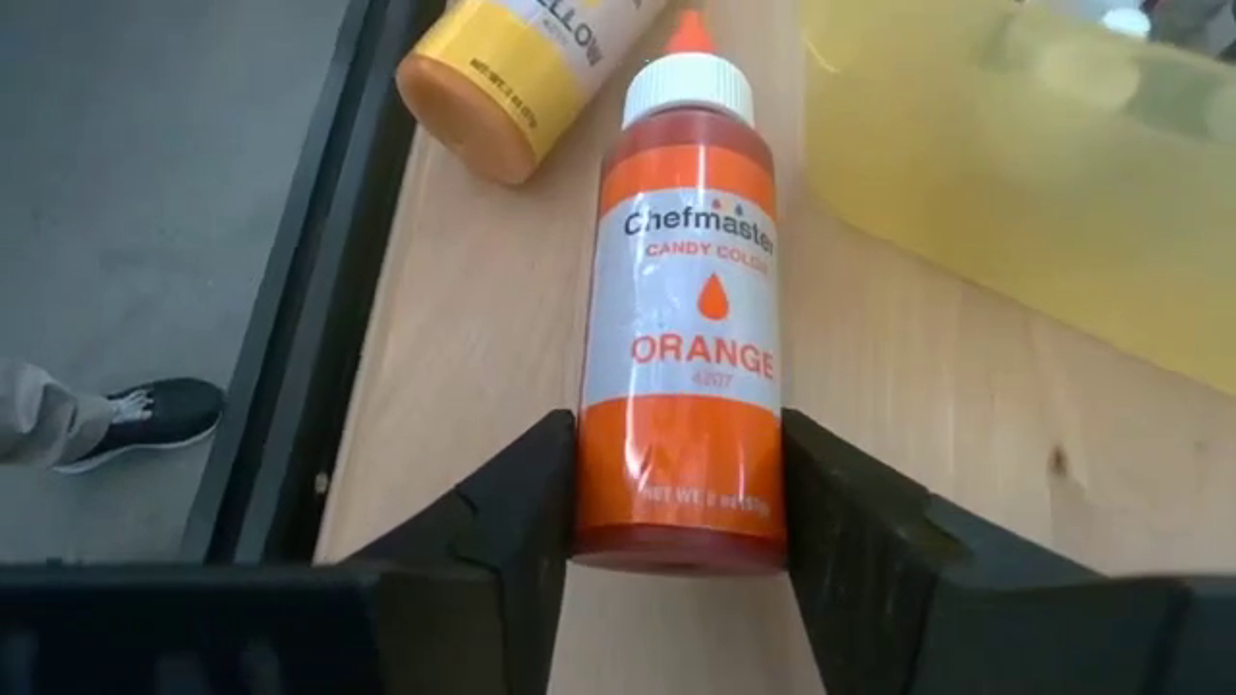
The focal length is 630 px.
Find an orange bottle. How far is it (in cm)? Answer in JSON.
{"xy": [680, 514], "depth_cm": 7.8}
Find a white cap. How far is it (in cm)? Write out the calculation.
Location: (680, 80)
Edges: (628, 91), (749, 89)
Size in pixels = √((749 - 628)² + (91 - 89)²) = 121 px
True size ≈ 2.3 cm
Depth = focal length · true size / size in pixels = 630 · 2.3 / 121 = 12.0 cm
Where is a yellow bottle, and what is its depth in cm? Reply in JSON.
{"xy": [508, 66], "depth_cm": 12.9}
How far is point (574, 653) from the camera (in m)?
0.116
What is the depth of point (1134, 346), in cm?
11.8
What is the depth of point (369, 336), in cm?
14.7
